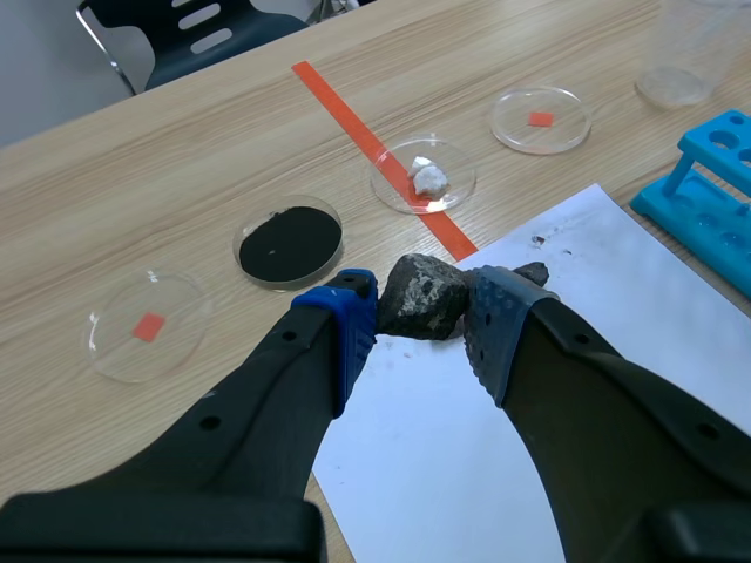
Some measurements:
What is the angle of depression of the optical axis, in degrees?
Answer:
56 degrees
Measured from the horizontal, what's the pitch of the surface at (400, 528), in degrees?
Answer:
0 degrees
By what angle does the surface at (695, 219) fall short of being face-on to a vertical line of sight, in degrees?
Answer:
2 degrees
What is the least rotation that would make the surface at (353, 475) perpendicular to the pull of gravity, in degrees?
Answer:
0 degrees
